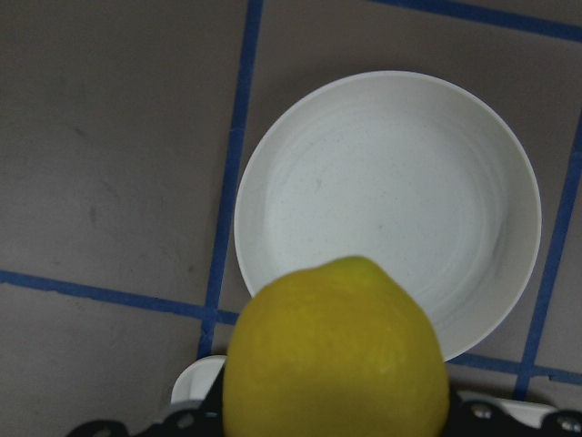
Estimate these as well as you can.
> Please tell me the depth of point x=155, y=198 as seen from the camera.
About 30.0 cm.
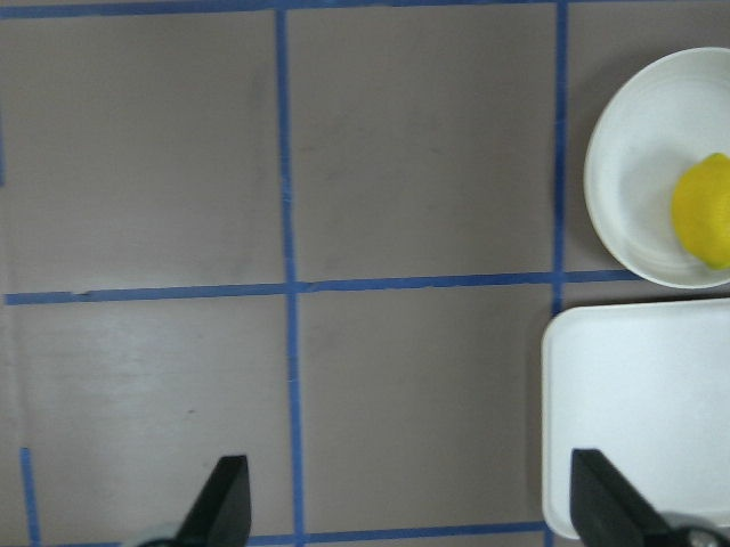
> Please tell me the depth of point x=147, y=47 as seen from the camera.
About 44.0 cm.
